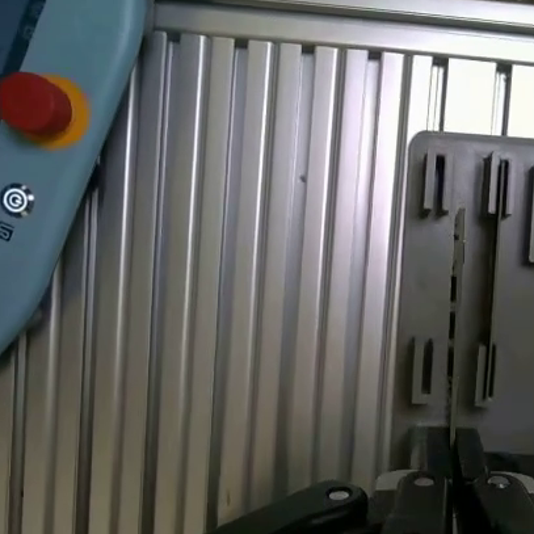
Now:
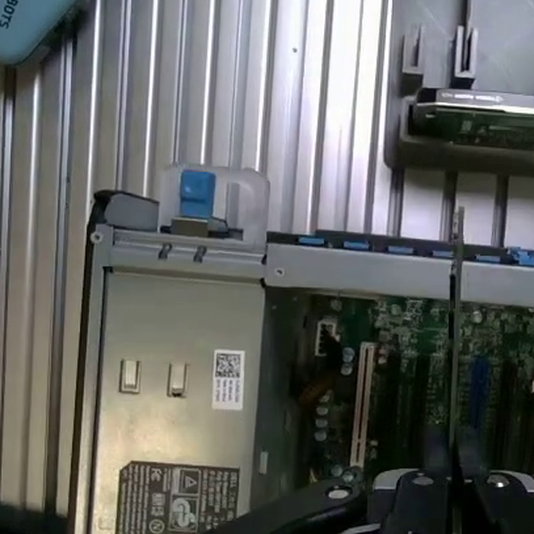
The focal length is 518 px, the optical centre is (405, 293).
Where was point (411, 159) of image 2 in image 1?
hidden
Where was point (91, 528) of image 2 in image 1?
out of view
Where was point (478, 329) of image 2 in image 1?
out of view
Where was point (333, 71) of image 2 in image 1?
[330, 373]
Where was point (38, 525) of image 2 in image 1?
out of view
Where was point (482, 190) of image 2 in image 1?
hidden
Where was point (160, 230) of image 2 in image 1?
out of view
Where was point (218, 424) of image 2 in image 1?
out of view
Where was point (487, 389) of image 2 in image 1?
out of view
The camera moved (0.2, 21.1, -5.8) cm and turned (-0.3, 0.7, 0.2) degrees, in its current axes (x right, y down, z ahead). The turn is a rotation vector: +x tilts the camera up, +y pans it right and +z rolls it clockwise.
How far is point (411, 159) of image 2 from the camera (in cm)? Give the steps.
Match in image 1: hidden, so can't triangulate
Depth by eye ≈ 37.1 cm
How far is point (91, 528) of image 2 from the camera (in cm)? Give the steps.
Match in image 1: out of view, so can't triangulate
Depth by eye ≈ 21.9 cm
